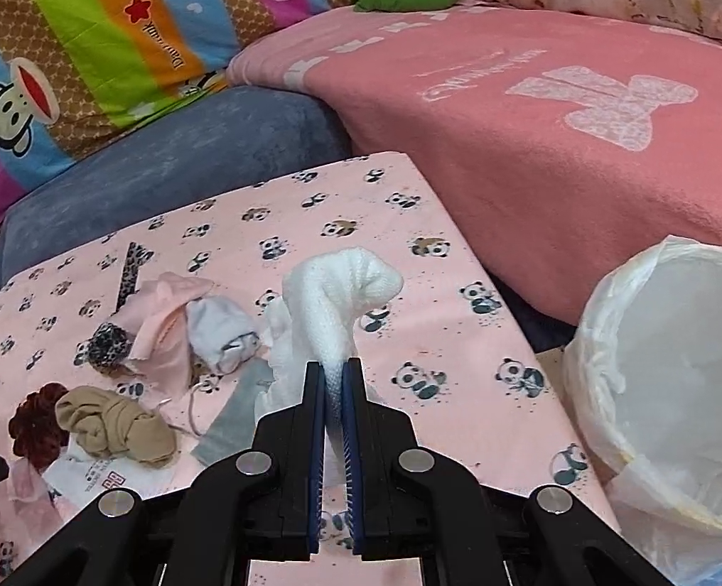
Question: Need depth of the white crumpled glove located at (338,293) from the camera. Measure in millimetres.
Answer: Roughly 121mm.

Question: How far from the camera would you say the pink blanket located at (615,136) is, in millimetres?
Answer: Roughly 393mm.

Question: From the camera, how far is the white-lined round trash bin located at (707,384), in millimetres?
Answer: 347mm or so.

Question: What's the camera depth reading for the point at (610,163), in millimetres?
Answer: Around 376mm.

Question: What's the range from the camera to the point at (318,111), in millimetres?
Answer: The camera is 793mm from the point at (318,111).

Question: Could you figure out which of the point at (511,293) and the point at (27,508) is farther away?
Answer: The point at (511,293) is the more distant one.

